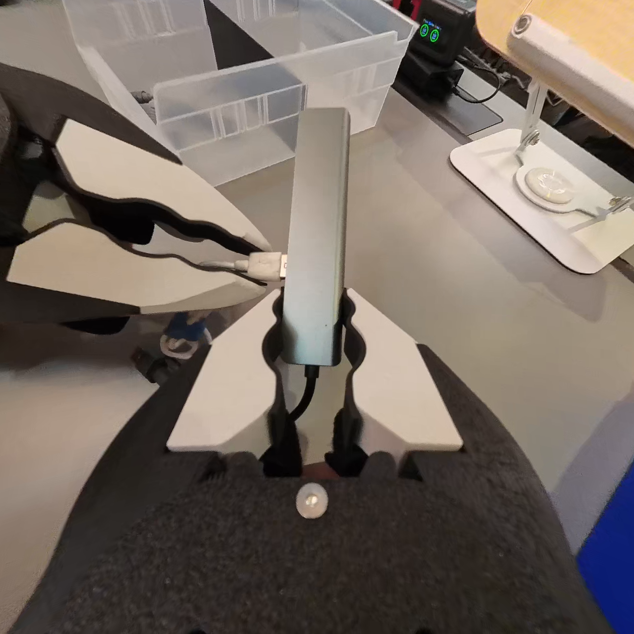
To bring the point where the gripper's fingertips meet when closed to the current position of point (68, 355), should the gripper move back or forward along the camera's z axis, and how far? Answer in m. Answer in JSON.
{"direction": "forward", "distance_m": 0.049}

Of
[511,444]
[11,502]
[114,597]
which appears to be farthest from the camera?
[11,502]

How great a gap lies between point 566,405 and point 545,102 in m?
2.660

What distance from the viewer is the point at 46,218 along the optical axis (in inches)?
4.24

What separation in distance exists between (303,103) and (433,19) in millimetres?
295

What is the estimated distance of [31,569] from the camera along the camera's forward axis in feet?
0.493

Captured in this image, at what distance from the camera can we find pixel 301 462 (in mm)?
187

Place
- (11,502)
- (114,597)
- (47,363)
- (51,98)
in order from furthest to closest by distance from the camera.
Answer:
(47,363) > (11,502) > (51,98) > (114,597)

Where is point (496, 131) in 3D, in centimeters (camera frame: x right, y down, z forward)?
(26.9, -27.7, 39.8)

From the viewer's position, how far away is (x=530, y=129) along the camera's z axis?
1.126 ft

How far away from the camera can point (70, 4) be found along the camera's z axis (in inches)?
10.20

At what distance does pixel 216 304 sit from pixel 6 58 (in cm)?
53.3

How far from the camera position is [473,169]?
346 mm

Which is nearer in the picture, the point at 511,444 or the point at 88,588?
the point at 88,588

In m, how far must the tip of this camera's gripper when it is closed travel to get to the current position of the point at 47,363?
0.209

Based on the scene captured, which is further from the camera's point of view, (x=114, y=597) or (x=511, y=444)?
(x=511, y=444)

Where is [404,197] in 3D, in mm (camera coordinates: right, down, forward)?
(104, -141, 316)

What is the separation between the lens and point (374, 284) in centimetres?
26.0

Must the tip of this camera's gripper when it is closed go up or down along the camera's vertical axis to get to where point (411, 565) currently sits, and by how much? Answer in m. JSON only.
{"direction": "down", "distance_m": 0.054}

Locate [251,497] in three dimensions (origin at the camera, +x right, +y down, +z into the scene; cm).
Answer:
(-1.2, 3.4, 5.0)

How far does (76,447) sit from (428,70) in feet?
1.973

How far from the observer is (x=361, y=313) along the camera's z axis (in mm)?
111

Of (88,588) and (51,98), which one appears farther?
(51,98)

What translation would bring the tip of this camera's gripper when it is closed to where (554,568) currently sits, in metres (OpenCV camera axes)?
(0.041, 0.057, -0.108)

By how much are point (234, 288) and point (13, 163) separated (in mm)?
87

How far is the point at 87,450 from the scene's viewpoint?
0.581ft

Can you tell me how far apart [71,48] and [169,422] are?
0.585 m
